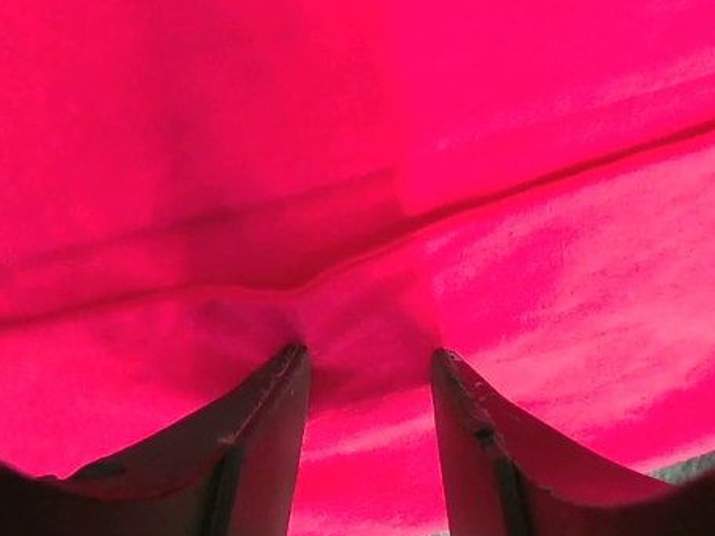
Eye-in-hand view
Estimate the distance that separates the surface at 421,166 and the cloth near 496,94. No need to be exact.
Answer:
2 centimetres.
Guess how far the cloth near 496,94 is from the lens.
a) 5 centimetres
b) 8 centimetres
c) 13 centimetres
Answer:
c
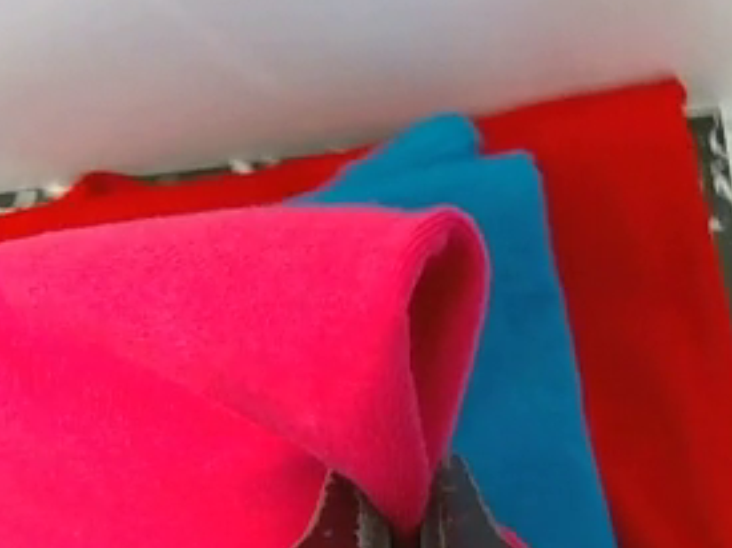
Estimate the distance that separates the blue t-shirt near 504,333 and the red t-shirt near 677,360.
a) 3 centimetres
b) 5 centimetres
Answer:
b
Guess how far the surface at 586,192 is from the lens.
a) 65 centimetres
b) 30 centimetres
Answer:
b
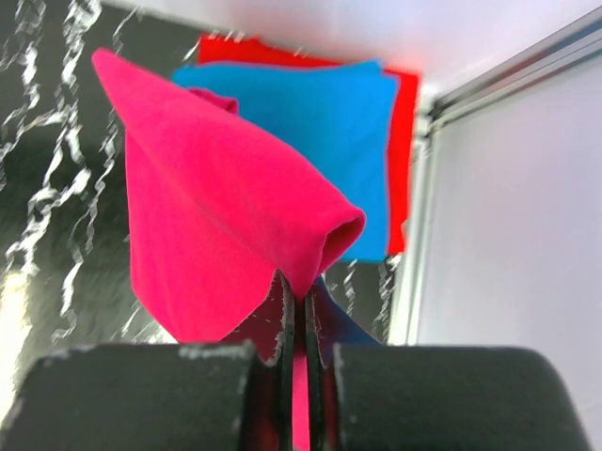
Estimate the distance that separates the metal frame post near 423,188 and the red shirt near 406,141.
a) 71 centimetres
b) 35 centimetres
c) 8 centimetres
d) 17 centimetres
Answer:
c
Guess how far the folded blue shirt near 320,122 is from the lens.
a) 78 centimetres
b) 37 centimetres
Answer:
b
